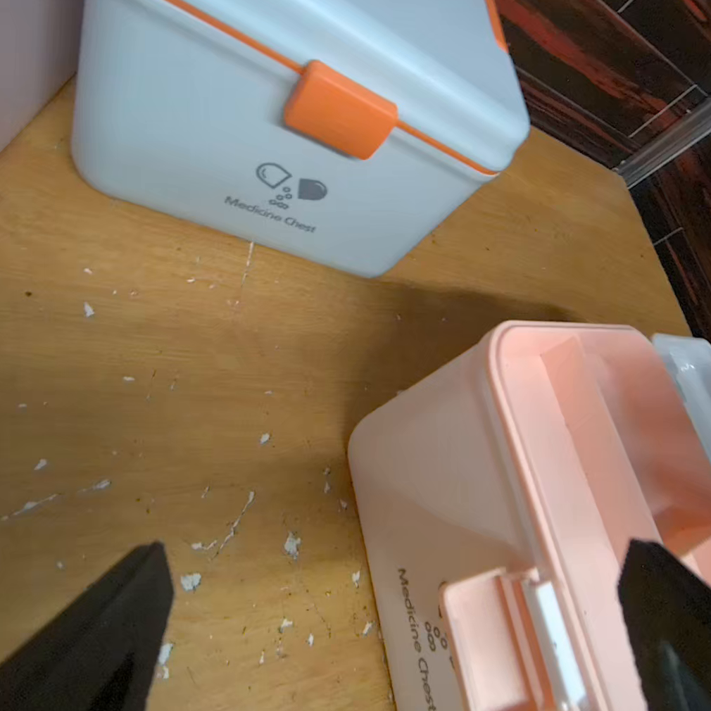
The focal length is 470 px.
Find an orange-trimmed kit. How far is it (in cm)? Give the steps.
Pixel: (279, 91)
Edges: (80, 55), (519, 86)
Span in the image = sqrt((519 - 80)^2 + (86 - 55)^2) = 440 px
Real span: about 21.3 cm
Depth = focal length * real span / span in the image = 470 * 21.3 / 440 = 22.8 cm
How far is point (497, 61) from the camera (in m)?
0.261
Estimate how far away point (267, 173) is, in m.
0.253
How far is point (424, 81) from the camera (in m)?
0.218
